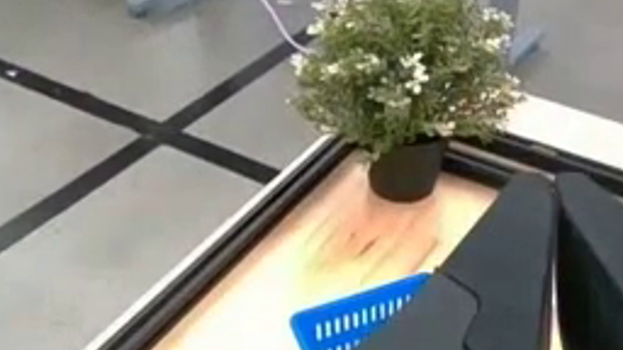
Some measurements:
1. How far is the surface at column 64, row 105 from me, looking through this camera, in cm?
250.3 cm.
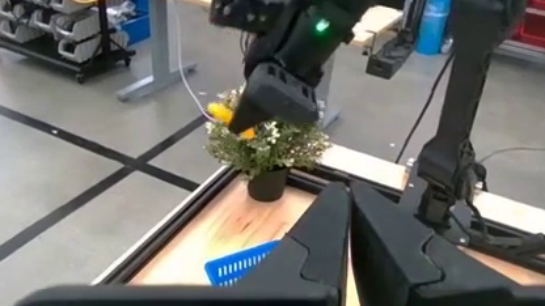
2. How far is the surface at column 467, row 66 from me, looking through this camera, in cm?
53.9 cm.
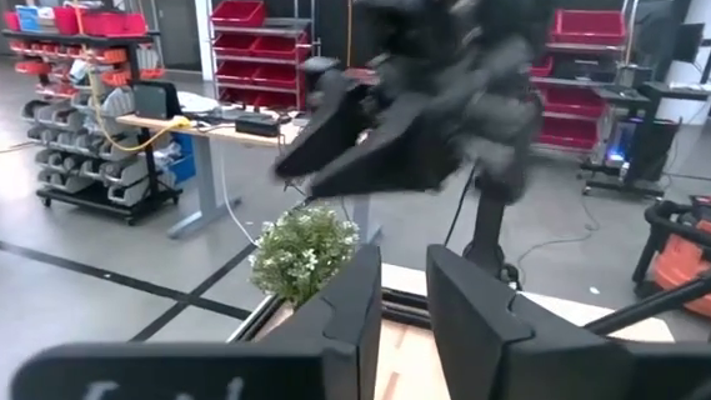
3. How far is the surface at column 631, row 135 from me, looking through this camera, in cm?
368.5 cm.
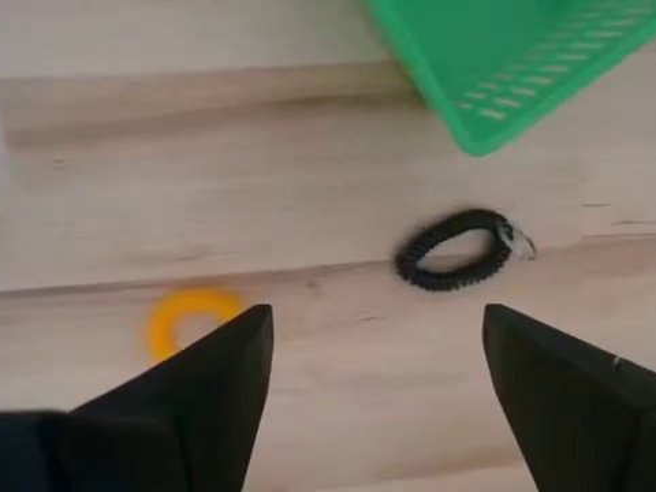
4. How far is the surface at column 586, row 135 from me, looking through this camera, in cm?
21.8 cm.
